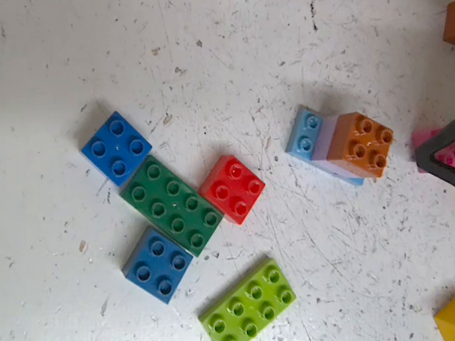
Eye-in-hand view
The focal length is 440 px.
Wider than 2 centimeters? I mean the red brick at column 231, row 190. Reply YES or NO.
YES.

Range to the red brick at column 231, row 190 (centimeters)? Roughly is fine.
Roughly 28 centimeters.

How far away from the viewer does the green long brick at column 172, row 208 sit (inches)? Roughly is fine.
Roughly 11 inches.

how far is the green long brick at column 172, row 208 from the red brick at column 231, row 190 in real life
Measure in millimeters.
Roughly 40 millimeters.

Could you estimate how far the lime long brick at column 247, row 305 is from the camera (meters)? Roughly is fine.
Roughly 0.29 meters.

